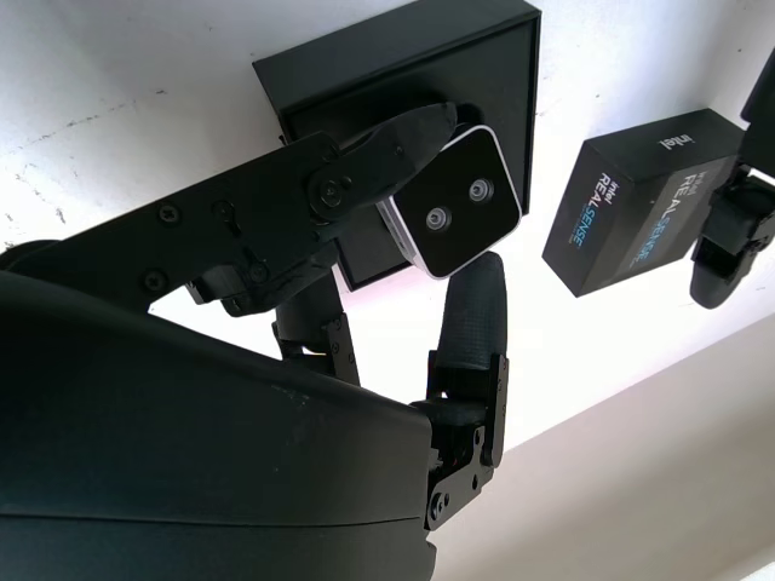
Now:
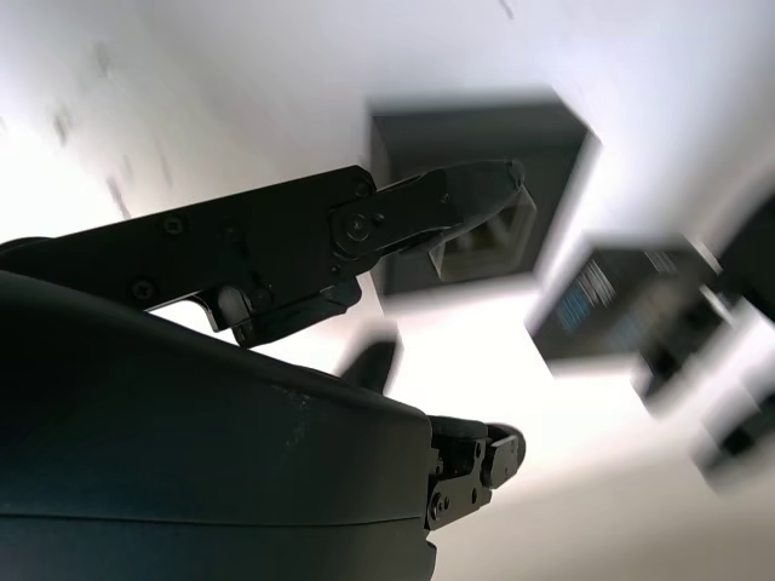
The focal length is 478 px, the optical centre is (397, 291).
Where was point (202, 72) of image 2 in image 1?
[62, 83]
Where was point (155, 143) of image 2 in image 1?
[56, 181]
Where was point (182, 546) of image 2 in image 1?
on the gripper
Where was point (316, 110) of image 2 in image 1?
[216, 83]
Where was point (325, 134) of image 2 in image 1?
[238, 108]
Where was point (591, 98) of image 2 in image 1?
out of view
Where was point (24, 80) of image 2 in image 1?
out of view
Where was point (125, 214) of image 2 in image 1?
hidden
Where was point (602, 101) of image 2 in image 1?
out of view
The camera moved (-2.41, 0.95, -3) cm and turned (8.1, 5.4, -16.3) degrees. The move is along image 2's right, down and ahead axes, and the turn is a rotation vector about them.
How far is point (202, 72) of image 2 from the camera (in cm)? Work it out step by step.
Match in image 1: (62, 83)
Lens distortion: small
Corrected for the turn = (62, 83) rotated by (-8.1, -5.4, 16.3) degrees = (80, 58)
Disparity in x = 80 - 202 = -122 px
Pixels from centre = 80 - 397 = -317 px
Depth = (focal length × move right - pixels from centre × move ahead) / disparity = (478 × (-2.41) - (-317) × (-3)) / (-122) = (-1151.98 - 951) / (-122) = -2102.98 / (-122) = 17.2 cm
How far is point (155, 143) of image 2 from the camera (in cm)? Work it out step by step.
Match in image 1: (56, 181)
Lens distortion: small
Corrected for the turn = (56, 181) rotated by (-8.1, -5.4, 16.3) degrees = (36, 144)
Disparity in x = 36 - 155 = -119 px
Pixels from centre = 36 - 397 = -361 px
Depth = (focal length × move right - pixels from centre × move ahead) / disparity = (478 × (-2.41) - (-361) × (-3)) / (-119) = (-1151.98 - 1083) / (-119) = -2234.98 / (-119) = 18.8 cm
